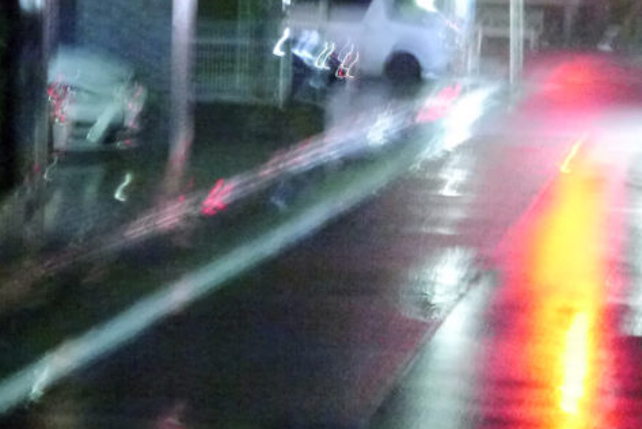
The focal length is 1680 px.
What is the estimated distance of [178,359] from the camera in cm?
939

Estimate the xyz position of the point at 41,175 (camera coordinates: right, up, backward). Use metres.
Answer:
(-2.20, 0.31, -13.42)

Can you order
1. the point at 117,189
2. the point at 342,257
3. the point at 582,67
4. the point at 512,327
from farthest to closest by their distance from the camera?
the point at 582,67 → the point at 117,189 → the point at 342,257 → the point at 512,327

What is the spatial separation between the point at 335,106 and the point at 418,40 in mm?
6623

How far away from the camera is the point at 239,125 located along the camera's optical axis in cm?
2372

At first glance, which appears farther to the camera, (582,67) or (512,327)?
(582,67)

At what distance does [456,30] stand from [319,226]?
23530 mm

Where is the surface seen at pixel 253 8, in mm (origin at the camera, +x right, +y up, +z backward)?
(-1095, 3329, -27300)

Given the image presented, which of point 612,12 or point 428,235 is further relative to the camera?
point 612,12

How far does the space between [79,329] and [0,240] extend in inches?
95.4

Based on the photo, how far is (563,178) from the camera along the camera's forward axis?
1895 centimetres

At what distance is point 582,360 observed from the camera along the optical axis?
9.59m

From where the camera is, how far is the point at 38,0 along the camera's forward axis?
12692 millimetres

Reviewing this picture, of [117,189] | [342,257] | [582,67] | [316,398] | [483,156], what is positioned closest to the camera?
[316,398]

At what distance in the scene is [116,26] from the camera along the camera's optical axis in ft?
69.9

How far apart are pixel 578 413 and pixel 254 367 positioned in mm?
1879

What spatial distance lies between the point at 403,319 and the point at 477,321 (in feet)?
1.54

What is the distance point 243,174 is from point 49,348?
28.1 feet

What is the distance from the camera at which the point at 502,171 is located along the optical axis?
64.6 feet

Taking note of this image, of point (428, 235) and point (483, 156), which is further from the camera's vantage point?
point (483, 156)

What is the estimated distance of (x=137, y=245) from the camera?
13.4 meters

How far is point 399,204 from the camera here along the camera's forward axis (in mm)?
16626

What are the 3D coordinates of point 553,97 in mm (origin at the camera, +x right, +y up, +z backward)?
(4594, 2327, -33058)
